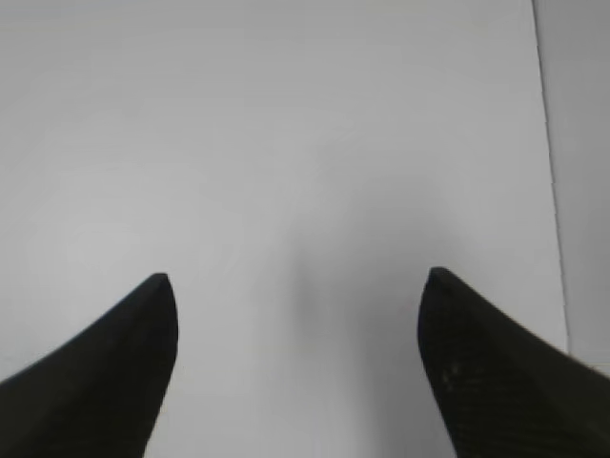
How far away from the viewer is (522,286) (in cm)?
33.3

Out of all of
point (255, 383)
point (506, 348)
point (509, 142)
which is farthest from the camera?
point (509, 142)

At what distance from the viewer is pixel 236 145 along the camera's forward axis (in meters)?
0.301

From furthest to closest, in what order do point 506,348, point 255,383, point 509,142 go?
point 509,142
point 255,383
point 506,348

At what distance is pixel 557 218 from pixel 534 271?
0.040m

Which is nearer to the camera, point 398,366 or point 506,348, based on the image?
point 506,348

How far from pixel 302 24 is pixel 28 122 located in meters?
0.180

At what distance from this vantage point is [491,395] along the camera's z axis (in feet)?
0.282

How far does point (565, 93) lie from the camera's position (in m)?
0.304

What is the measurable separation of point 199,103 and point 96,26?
0.076m

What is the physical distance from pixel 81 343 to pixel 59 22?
10.54 inches

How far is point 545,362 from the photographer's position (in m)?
0.079

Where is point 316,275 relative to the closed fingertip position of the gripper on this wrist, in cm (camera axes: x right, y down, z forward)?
(0.8, 1.7, 18.7)

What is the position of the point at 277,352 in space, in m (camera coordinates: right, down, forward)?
(-0.019, 0.091, 0.303)

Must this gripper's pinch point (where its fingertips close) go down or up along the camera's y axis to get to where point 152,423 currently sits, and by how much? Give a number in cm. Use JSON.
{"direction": "down", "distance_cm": 2.1}

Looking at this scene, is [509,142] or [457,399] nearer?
[457,399]

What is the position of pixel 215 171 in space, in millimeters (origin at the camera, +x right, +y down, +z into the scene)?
(-58, -26, 298)

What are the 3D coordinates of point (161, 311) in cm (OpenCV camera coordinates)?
(-3.3, 2.2, 10.5)

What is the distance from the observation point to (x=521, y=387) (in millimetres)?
75

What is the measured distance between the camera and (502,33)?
1.103 feet

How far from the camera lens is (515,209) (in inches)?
13.12

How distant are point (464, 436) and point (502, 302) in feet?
0.837

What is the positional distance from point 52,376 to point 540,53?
13.71 inches

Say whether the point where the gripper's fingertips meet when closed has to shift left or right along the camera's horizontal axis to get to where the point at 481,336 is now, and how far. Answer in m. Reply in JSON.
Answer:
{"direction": "right", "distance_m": 0.034}

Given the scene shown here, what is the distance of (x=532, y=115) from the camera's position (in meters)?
0.337

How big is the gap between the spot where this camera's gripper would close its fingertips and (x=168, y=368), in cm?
3.5

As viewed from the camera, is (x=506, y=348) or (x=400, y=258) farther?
(x=400, y=258)
